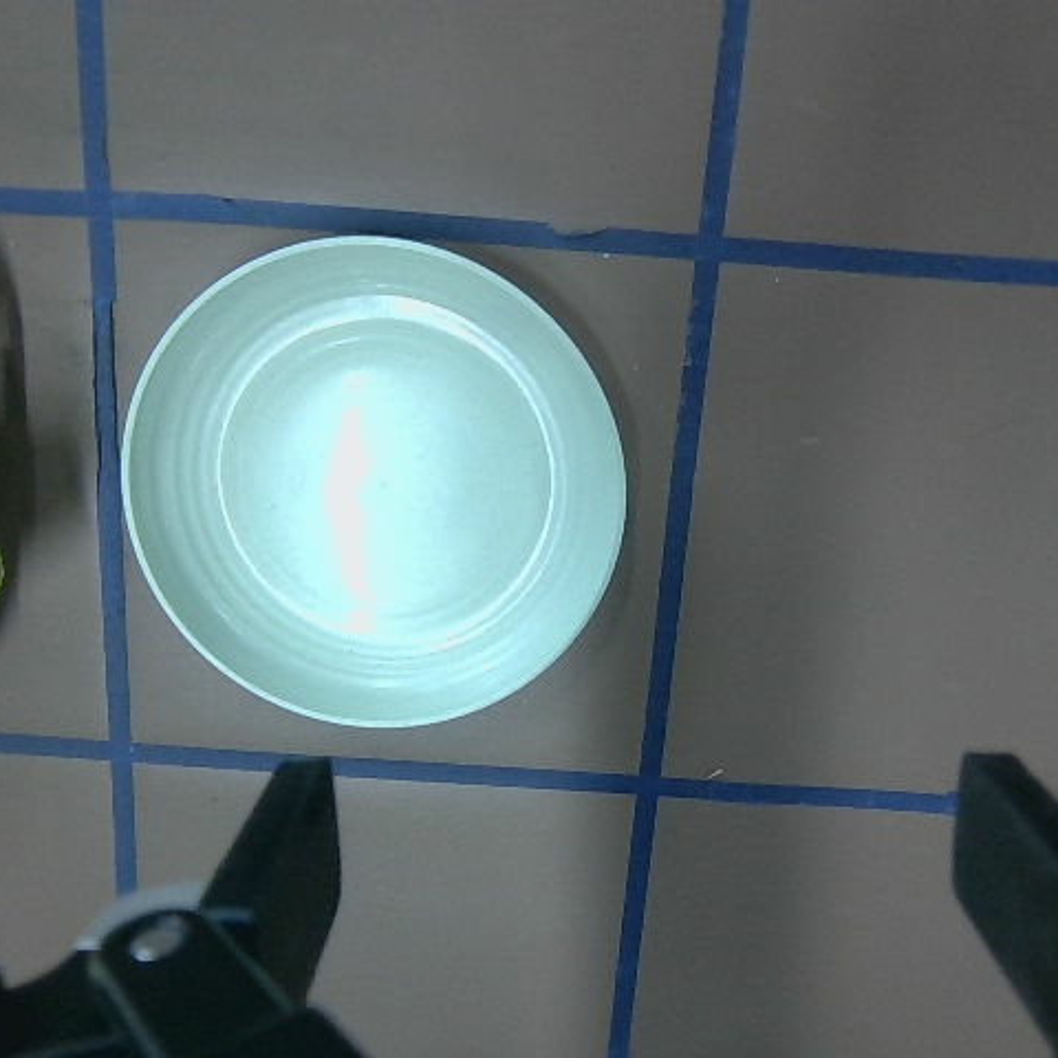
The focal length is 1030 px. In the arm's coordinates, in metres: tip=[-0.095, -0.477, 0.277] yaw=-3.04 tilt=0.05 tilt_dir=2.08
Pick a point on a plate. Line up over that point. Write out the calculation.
Plate: at (373, 474)
Where the gripper would land: (599, 459)
Error right in the image ≈ -0.092 m
Error up in the image ≈ -0.008 m
Image right, in the arm's axes = (cos(yaw), sin(yaw)) = (cos(-3.04), sin(-3.04)) = (-0.995, -0.101)
Image up, in the arm's axes = (-sin(yaw), cos(yaw)) = (0.101, -0.995)
Move = error right * image right + error up * image up = -0.092 * (-0.995, -0.101) + (-0.008) * (0.101, -0.995) = (0.091, 0.017) m
New position = tip + move = (-0.095, -0.477) + (0.091, 0.017) = (-0.004, -0.460) m
Length of the move = sqrt(0.091^2 + 0.017^2) = 0.093 m
Lined up before moving (within 0.02 m)? 0.093 >= 0.02, so no
